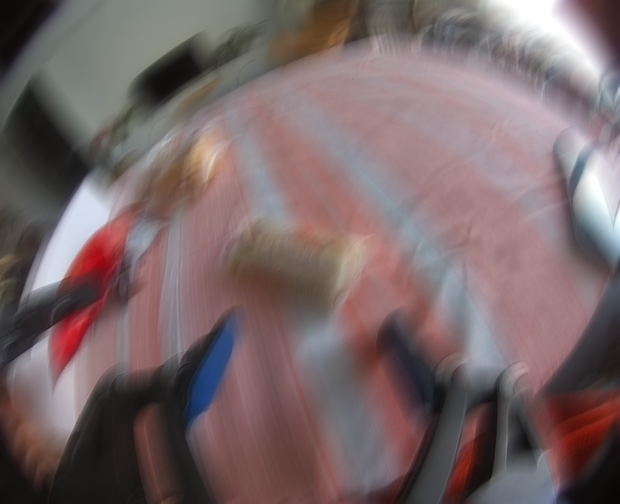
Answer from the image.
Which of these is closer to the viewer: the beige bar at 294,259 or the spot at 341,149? the beige bar at 294,259
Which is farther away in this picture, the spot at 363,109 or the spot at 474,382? the spot at 363,109
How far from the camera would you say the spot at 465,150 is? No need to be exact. 16 centimetres
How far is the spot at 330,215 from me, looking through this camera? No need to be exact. 17 centimetres
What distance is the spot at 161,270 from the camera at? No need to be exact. 21 centimetres
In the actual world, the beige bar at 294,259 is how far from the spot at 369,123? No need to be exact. 18 centimetres
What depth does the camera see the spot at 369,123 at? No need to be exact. 22 centimetres
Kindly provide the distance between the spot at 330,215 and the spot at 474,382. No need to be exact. 14 centimetres
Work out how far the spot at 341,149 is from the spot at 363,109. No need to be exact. 9 centimetres
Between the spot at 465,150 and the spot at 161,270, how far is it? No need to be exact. 31 centimetres
